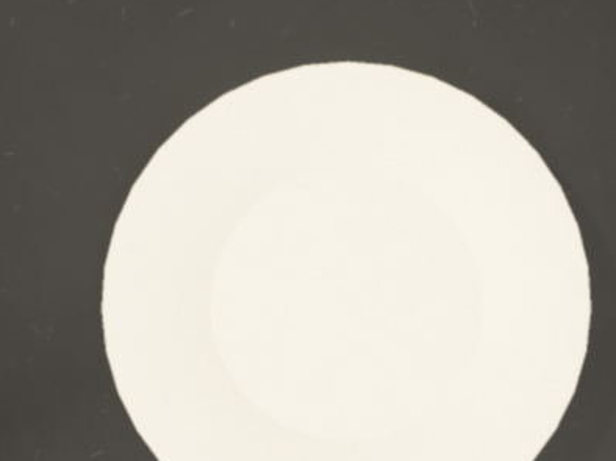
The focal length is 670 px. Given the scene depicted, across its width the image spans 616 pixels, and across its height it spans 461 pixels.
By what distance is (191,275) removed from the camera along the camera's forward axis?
0.36 m

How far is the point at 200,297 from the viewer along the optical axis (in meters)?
0.36

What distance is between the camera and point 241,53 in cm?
36.5

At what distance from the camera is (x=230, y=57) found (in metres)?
0.37

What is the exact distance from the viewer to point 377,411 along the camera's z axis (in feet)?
1.20

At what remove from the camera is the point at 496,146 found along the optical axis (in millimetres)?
348

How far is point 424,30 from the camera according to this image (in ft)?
1.18

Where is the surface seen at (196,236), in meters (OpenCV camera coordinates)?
(-0.059, 0.003, 0.361)

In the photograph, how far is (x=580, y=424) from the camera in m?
0.36
